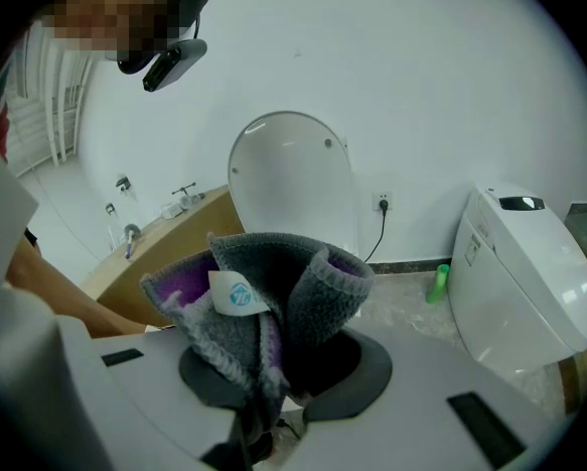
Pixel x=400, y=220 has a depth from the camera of 58.0 centimeters.
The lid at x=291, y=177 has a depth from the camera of 38.7 centimeters.
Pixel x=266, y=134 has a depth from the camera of 33.5 centimeters.
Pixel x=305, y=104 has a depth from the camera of 43.1 centimeters.
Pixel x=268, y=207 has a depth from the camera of 45.0 centimeters.
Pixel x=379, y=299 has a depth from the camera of 67.3 centimeters.
